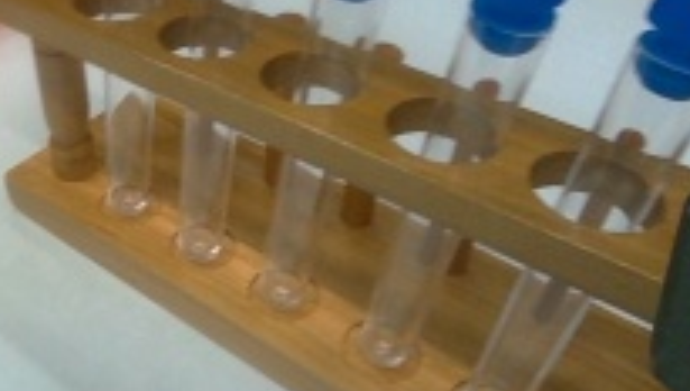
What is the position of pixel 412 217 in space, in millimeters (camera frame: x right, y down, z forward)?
(14, 5, 161)

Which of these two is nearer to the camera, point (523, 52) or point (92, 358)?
point (523, 52)

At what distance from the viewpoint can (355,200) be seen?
0.731 ft

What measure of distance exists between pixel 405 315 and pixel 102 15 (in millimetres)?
110

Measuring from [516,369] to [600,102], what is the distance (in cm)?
18.6

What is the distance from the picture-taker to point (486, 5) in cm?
12.7

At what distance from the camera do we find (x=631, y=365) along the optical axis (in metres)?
0.201

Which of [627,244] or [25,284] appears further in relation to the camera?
[25,284]

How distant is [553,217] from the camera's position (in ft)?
0.438

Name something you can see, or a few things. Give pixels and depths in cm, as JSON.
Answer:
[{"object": "wooden rack", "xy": [351, 112], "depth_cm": 15.1}]

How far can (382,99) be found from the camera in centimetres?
15.5

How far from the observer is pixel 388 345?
0.611 ft

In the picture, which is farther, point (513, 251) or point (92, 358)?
point (92, 358)

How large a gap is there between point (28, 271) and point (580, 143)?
16.3 cm

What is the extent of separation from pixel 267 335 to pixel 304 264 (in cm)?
2.1

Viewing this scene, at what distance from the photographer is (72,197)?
22.5 centimetres

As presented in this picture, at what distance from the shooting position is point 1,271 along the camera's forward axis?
0.217 m

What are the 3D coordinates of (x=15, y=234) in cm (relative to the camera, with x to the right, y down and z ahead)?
(-10.9, 1.3, 23.0)
